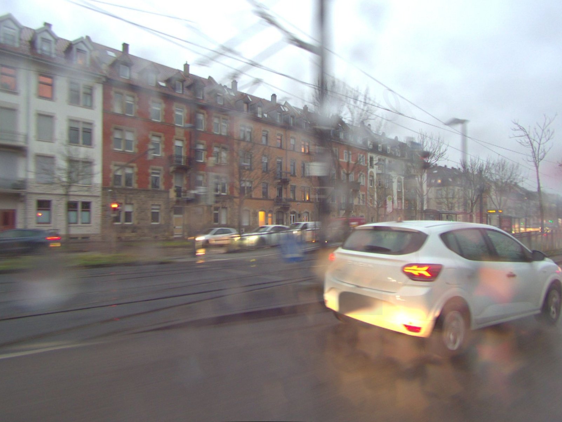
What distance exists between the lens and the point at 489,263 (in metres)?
4.50

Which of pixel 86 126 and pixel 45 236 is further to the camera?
pixel 86 126

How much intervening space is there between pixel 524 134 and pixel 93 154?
32737mm

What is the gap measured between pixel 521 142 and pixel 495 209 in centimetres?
3268

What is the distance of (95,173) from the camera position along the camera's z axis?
3185 centimetres

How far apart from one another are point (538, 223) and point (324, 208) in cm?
1480

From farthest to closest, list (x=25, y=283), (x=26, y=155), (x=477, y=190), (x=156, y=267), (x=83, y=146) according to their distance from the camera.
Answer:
(x=477, y=190)
(x=83, y=146)
(x=26, y=155)
(x=156, y=267)
(x=25, y=283)

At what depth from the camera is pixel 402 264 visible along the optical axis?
12.0 feet

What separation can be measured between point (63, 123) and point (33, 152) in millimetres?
3580

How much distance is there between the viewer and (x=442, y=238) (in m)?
4.29

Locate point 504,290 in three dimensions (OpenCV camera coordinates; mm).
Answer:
(2846, 970, 4533)

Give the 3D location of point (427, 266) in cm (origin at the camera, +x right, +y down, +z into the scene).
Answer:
(159, 58, 384)

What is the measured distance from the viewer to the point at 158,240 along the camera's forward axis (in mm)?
30248

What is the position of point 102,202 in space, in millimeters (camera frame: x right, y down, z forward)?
(-17013, -797, 32260)

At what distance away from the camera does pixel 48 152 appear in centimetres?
2912

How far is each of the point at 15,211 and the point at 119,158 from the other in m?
9.84

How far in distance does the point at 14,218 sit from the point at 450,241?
33.4 metres

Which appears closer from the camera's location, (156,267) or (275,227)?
(275,227)

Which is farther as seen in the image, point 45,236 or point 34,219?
point 34,219

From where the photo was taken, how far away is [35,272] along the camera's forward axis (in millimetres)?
10174

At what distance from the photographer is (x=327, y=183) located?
22.1 ft

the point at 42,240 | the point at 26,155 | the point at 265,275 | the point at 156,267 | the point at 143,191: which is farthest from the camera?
the point at 143,191

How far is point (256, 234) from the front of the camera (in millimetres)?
6893
